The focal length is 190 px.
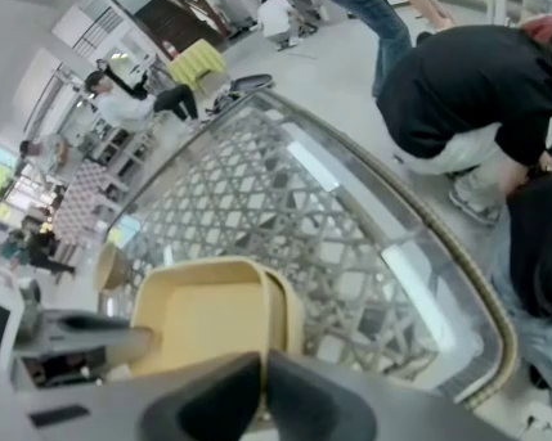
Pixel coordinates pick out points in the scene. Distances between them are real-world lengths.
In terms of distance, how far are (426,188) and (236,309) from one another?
3.354ft

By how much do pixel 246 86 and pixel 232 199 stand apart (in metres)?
2.041

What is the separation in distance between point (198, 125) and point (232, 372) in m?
2.244

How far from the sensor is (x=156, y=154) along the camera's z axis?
237.2 centimetres

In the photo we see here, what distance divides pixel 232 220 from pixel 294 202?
9.4cm

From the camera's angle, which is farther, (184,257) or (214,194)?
(214,194)

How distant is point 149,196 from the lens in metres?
0.450

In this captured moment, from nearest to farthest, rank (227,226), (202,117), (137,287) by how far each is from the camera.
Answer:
(227,226) → (137,287) → (202,117)

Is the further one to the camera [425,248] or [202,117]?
[202,117]

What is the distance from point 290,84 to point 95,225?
3501 millimetres

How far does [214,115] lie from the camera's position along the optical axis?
1992mm

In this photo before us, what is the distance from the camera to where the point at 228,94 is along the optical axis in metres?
1.816

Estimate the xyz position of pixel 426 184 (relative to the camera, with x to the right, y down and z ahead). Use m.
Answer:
(0.714, -0.195, 0.809)

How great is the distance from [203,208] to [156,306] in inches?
7.55

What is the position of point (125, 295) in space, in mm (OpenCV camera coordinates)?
(-319, 147, 318)

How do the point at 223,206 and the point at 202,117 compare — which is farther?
the point at 202,117

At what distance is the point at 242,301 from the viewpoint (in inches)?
5.60

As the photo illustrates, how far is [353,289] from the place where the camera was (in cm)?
16.7

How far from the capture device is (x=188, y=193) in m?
0.364

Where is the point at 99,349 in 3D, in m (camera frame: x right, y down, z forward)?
(-0.134, 0.091, 0.091)

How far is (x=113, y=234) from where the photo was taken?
46.0 cm

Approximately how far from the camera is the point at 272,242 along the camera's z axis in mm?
229

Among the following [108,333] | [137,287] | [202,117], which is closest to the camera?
[108,333]
